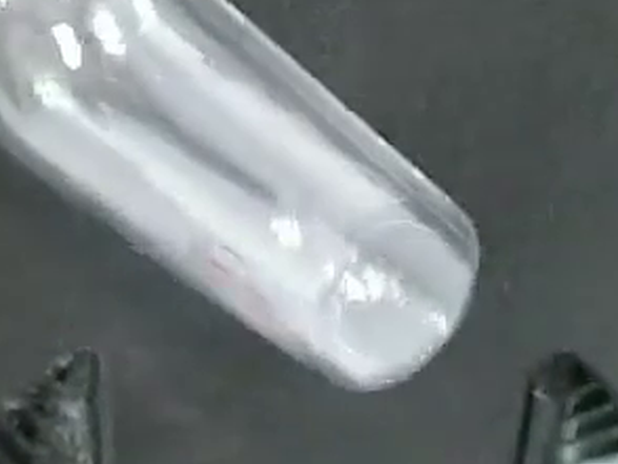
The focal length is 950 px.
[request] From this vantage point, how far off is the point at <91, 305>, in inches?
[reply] 8.0 in
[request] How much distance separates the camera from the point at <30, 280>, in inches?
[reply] 7.7 in
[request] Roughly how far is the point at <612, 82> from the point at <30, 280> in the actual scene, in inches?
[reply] 5.2 in
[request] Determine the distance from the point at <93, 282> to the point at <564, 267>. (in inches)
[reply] 4.5 in
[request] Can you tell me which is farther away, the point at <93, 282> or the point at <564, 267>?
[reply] the point at <564, 267>
